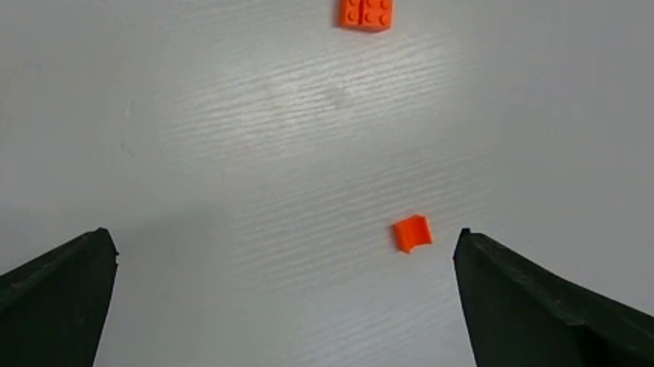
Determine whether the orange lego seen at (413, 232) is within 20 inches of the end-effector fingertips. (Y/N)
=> Y
